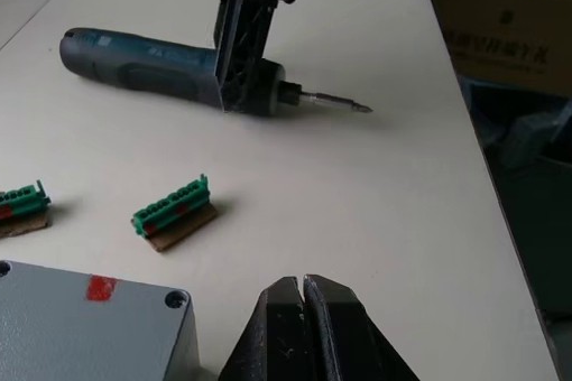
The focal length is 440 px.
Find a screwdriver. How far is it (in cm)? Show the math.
Pixel: (116, 58)
Edges: (60, 50), (369, 107)
Size in pixels = √((369 - 60)² + (107 - 50)²) = 314 px
Real size ≈ 23.0 cm
Depth = focal length × real size / size in pixels = 440 × 23.0 / 314 = 32.2 cm
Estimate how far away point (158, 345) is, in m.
0.141
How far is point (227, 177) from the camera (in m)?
0.277
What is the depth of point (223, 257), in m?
0.239
